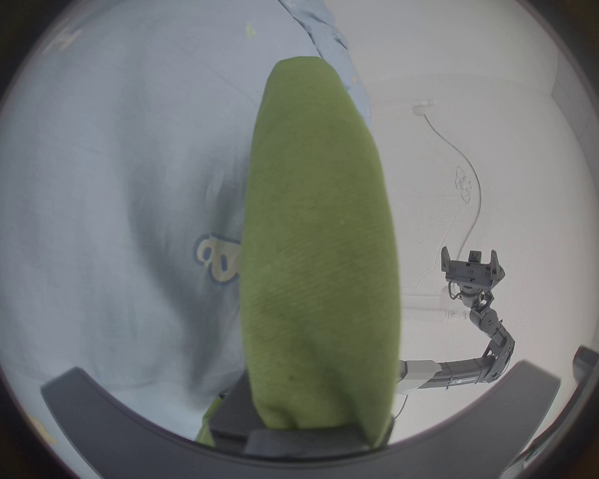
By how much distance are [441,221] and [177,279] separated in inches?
40.54

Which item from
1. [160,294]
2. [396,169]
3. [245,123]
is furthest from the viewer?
[396,169]

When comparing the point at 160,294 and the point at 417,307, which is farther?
the point at 417,307

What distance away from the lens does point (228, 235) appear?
119mm

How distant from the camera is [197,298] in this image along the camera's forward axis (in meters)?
0.10

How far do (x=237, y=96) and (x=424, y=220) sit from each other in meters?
0.96

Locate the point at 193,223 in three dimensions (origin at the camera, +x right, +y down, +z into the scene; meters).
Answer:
(-0.070, -0.011, 0.095)

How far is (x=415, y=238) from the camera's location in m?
0.75

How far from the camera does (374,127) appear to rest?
3.104 feet

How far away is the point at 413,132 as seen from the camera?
801 millimetres

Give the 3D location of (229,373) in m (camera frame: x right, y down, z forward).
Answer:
(-0.060, 0.114, 0.107)

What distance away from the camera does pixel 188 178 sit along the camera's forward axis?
0.09 metres

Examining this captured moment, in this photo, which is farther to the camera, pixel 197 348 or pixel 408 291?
pixel 408 291

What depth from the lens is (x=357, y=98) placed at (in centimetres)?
51.5

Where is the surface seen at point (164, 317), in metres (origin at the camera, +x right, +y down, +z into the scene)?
(-0.081, 0.047, 0.074)

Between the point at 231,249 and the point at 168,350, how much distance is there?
85 mm

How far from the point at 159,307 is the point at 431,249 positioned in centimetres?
99.4

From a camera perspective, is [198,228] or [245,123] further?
[245,123]

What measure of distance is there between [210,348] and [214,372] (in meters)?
0.02

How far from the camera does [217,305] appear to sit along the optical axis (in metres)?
0.11

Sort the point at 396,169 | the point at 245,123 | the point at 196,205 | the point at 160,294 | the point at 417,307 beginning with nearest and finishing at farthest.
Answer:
the point at 160,294
the point at 196,205
the point at 245,123
the point at 417,307
the point at 396,169

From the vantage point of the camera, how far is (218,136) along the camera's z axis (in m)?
0.10

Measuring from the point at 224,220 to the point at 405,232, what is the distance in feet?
3.03
